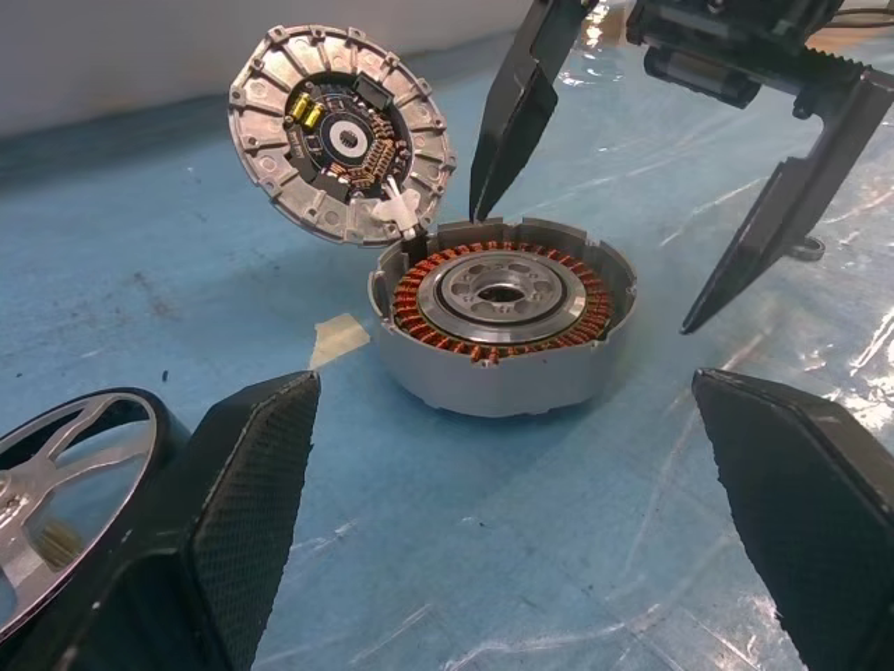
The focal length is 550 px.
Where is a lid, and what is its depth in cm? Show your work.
Pixel: (330, 118)
Edge pixels: (242, 69), (439, 203)
Span in pixels = √((439 − 242)² + (203 − 69)²) = 238 px
Physical span ≈ 8.8 cm
Distance = focal length × physical span ÷ span in pixels = 550 × 8.8 ÷ 238 = 20.3 cm
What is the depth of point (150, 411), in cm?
14.8
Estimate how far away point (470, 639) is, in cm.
12.8
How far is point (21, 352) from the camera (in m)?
0.230
